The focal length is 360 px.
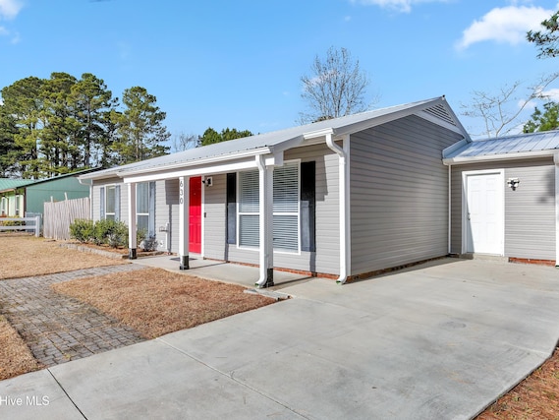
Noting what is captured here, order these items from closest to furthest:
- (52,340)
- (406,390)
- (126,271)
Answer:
(406,390) < (52,340) < (126,271)

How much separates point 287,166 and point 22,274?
5.78 meters

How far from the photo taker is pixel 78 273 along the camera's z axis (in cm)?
728

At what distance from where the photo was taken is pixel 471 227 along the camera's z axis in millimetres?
9357

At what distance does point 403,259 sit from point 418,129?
3110 mm

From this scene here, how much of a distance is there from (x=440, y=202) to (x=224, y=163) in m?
6.00

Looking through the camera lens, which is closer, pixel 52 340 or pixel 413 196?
pixel 52 340

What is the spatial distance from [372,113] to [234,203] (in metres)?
3.76

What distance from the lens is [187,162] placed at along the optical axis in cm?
724

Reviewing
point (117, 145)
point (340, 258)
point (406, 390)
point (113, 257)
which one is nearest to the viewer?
point (406, 390)

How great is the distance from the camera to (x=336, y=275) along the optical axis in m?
6.45

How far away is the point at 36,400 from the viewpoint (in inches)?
97.7

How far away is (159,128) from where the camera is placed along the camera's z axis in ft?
102

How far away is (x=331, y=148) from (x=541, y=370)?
13.4 ft

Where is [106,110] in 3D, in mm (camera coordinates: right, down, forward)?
(-15742, -9047, 32173)

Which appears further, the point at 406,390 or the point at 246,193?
the point at 246,193

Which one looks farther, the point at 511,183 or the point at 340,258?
the point at 511,183

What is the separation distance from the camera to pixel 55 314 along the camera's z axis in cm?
449

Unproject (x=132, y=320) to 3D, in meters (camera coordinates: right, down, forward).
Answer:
(-1.78, 1.33, 4.26)

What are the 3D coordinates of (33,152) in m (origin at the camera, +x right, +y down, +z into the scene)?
(-23.01, -5.35, 33.00)

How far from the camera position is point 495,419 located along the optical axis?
231 cm

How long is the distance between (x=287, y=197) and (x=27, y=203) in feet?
61.7

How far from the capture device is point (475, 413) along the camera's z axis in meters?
2.36
